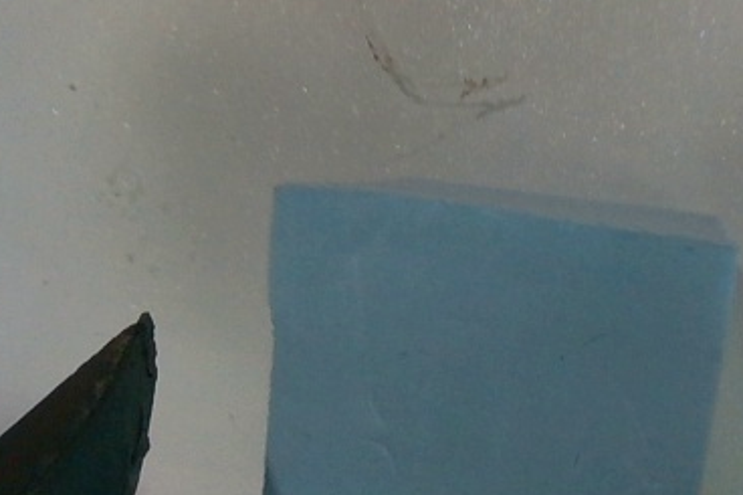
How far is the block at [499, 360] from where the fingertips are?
About 0.7 cm
